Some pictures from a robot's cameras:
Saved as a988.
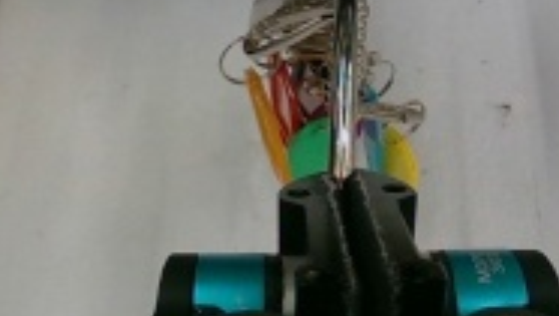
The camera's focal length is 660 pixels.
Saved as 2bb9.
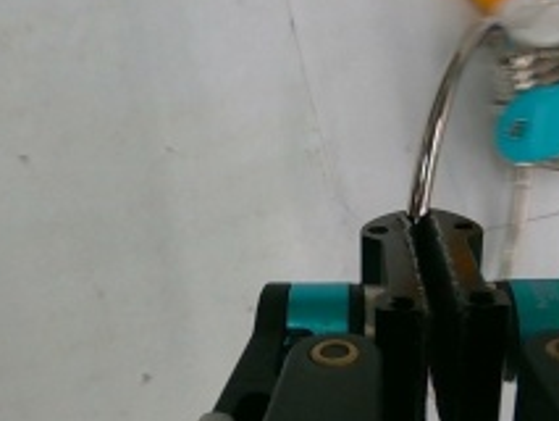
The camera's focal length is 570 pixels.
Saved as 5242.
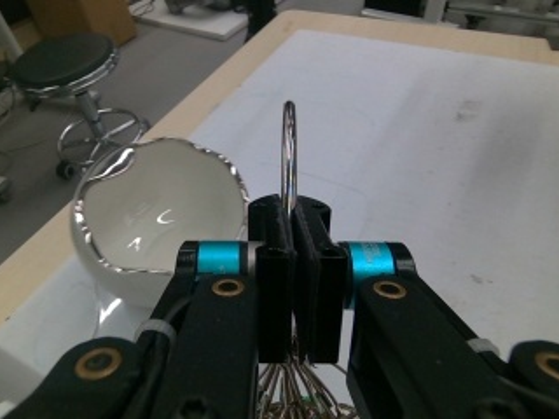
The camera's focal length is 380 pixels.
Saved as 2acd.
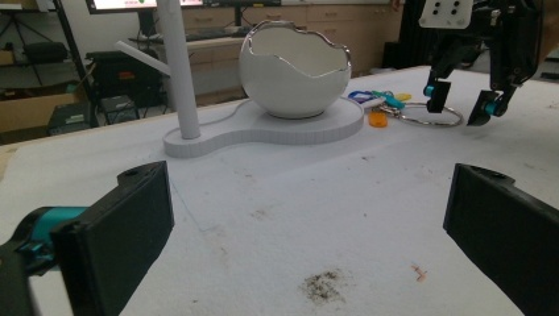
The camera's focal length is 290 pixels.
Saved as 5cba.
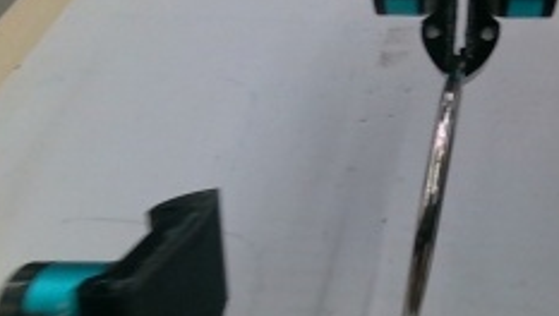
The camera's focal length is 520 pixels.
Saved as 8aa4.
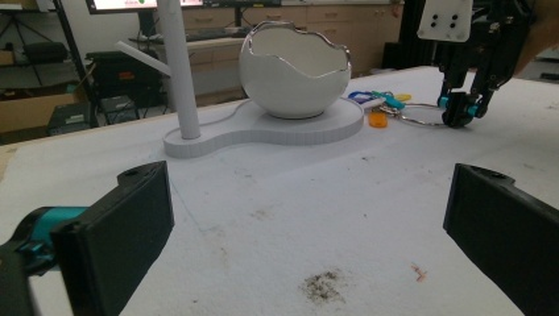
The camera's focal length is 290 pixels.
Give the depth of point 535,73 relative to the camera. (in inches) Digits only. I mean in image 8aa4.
129.1
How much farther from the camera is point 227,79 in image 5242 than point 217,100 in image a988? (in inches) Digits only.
10.6
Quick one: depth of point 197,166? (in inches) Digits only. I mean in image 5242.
12.4
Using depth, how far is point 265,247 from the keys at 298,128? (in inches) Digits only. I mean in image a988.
3.8
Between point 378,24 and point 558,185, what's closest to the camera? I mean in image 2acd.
point 558,185
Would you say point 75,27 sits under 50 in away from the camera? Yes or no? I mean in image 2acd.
No.
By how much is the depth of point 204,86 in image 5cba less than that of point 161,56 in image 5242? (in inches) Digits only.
63.1
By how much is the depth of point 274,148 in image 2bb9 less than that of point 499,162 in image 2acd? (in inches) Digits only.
3.9
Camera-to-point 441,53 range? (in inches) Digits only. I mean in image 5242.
22.4
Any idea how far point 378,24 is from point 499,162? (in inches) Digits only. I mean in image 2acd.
128.8
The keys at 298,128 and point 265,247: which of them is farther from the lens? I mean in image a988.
point 265,247
